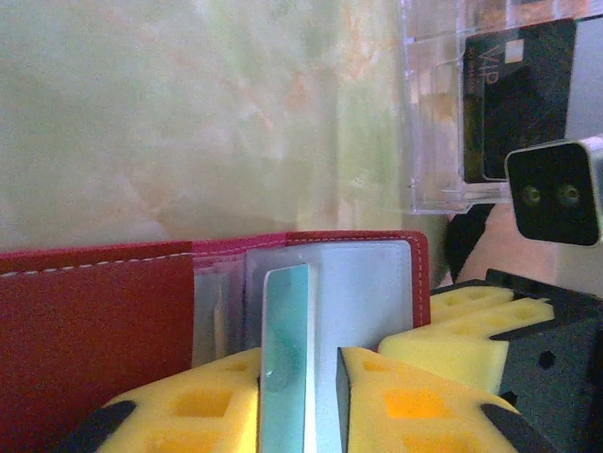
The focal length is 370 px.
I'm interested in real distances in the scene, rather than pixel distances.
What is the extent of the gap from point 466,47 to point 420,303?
0.164 metres

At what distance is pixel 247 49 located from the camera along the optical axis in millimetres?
100

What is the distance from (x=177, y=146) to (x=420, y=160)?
18.5cm

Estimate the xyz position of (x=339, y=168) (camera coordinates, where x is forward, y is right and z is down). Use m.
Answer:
(0.149, 0.015, -0.023)

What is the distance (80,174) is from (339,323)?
0.077 metres

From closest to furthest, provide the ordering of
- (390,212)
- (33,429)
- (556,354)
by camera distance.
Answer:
1. (33,429)
2. (556,354)
3. (390,212)

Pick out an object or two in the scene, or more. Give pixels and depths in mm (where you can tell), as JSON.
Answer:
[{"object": "teal credit card", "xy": [285, 349]}, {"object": "clear slotted stand", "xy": [433, 105]}, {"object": "black card", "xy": [519, 93], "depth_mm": 211}]

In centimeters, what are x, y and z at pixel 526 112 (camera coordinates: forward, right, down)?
(21.3, 13.1, -6.6)

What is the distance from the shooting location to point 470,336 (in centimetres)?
11.7

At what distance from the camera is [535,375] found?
113 millimetres

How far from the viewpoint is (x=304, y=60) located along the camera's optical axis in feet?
0.404

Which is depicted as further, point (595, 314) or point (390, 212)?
point (390, 212)

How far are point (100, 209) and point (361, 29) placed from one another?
0.135 meters

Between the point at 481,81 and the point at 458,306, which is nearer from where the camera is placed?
the point at 458,306

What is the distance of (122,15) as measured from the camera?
7.1 cm

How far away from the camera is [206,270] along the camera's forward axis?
9.2 centimetres

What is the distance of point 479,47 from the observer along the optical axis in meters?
0.211

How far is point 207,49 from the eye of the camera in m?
0.089
